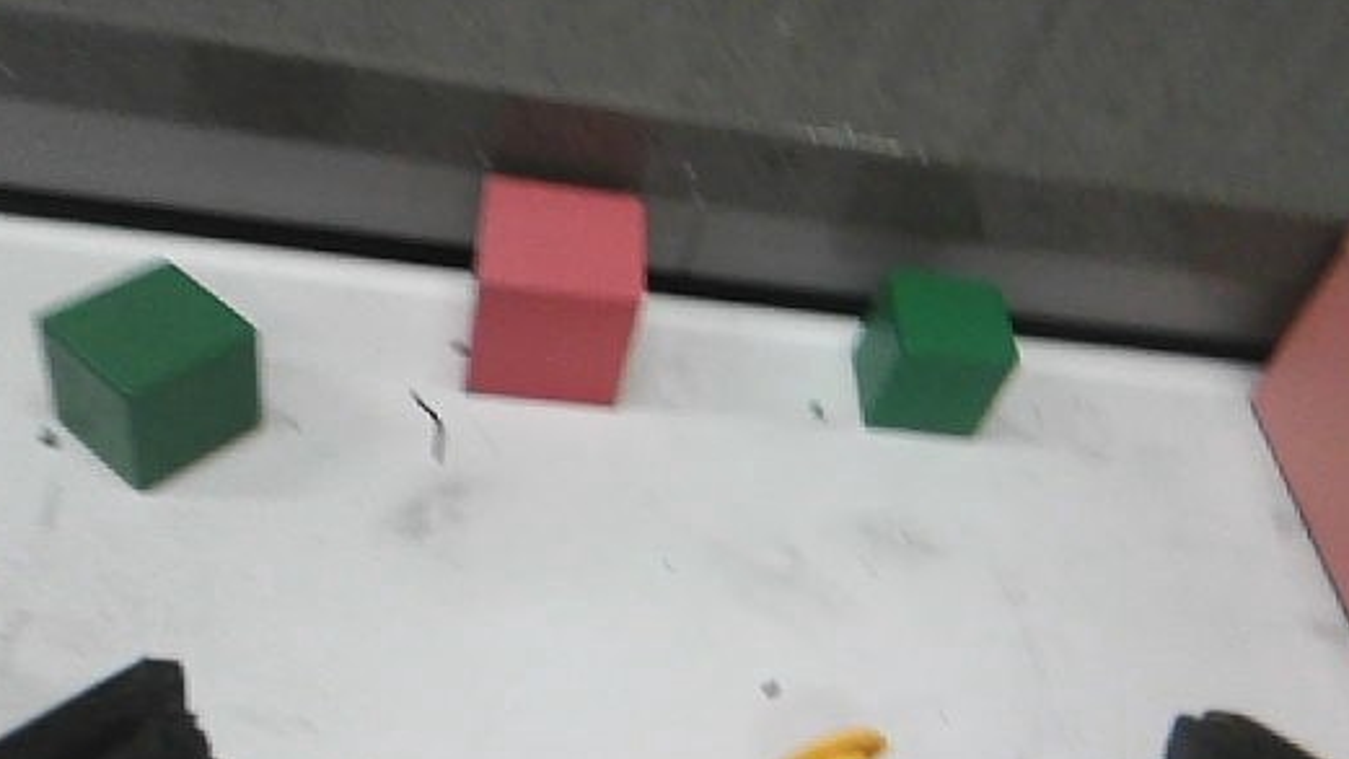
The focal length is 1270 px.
To tow the green cube at pixel (151, 361) over to the pink cube at pixel (560, 247), which way should the robot drag it, right or left?
A: right
B: left

A

Which would a vertical shutter slit moving right-to-left across the frame expose last, the green cube at pixel (151, 361) or the pink cube at pixel (560, 247)?
A: the green cube
B: the pink cube

A

